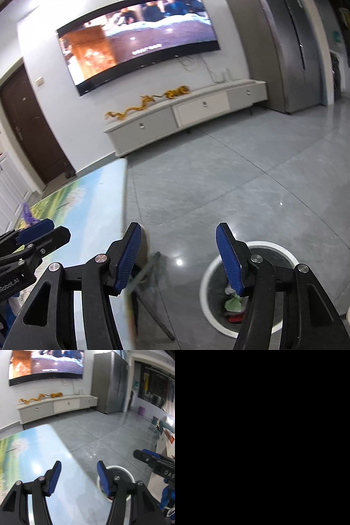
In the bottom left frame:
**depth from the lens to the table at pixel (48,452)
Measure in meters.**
0.27 meters.

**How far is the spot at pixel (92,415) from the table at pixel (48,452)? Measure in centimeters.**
166 centimeters.

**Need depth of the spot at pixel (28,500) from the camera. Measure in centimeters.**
12 centimeters.

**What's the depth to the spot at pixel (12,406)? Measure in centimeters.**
93 centimeters.

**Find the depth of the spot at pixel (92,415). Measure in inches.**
72 inches.

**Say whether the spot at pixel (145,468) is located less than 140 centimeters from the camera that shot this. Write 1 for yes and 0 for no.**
1

